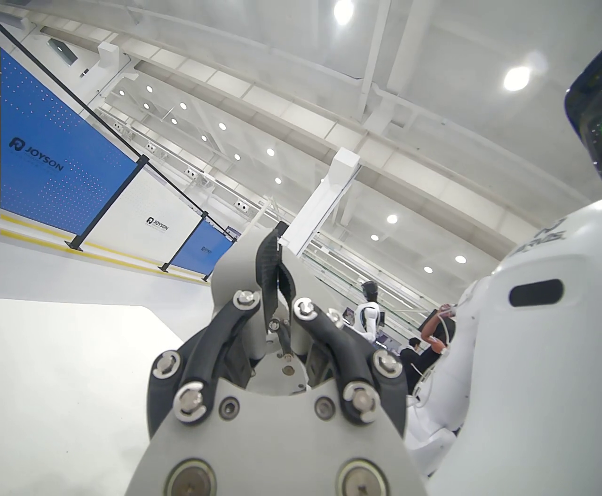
Not the pixel distance, the real one: how far is point <508, 375> from point <70, 211>? Looks like 2.82 m.
Distance between point <56, 310> and point <84, 181> please 2.07 m
From the camera, how far is point <56, 310>? 0.46 m or so.
